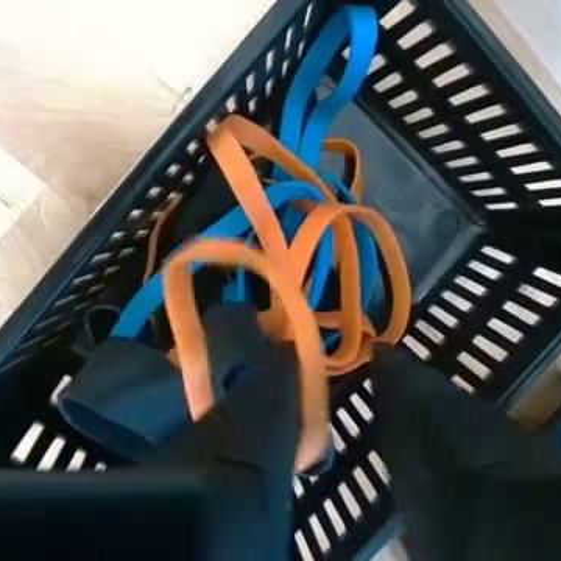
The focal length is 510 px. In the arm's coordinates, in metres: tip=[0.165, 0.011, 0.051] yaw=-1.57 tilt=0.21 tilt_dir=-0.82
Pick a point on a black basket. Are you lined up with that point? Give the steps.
Black basket: pixel (529, 234)
Where the gripper would land: (293, 291)
Error right in the picture ≈ 0.073 m
Error up in the picture ≈ 0.021 m
Picture right, in the arm's axes = (cos(yaw), sin(yaw)) = (cos(-1.57), sin(-1.57)) = (0.001, -1.000)
Picture up, in the arm's axes = (-sin(yaw), cos(yaw)) = (1.000, 0.001)
Move = error right × picture right + error up × picture up = 0.073 × (0.001, -1.000) + 0.021 × (1.000, 0.001) = (0.021, -0.073) m
New position = tip + move = (0.165, 0.011) + (0.021, -0.073) = (0.186, -0.062) m
Length of the move = √(0.021² + (-0.073)²) = 0.076 m
Lined up (within 0.02 m)? 0.076 ≥ 0.02, so no
